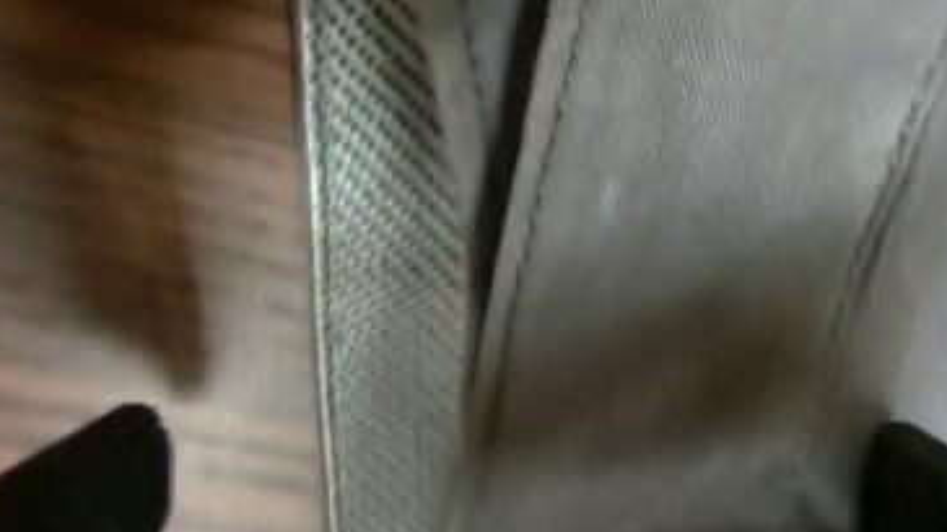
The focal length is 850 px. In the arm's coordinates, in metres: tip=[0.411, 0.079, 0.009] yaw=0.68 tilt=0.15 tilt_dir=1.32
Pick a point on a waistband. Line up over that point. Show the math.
Waistband: at (387, 206)
Where the gripper would land: (500, 388)
Gap right in the image ~ -0.013 m
Gap up in the image ~ 0.025 m
Image right, in the arm's axes = (cos(yaw), sin(yaw)) = (cos(0.68), sin(0.68)) = (0.778, 0.629)
Image up, in the arm's axes = (-sin(yaw), cos(yaw)) = (-0.629, 0.778)
Move = gap right * image right + gap up * image up = -0.013 * (0.778, 0.629) + 0.025 * (-0.629, 0.778) = (-0.026, 0.011) m
Target = tip + move = (0.411, 0.079) + (-0.026, 0.011) = (0.385, 0.090) m
Distance to move = sqrt((-0.026)**2 + 0.011**2) = 0.028 m
Already lined up (within 0.02 m)? 0.028 >= 0.02, so no
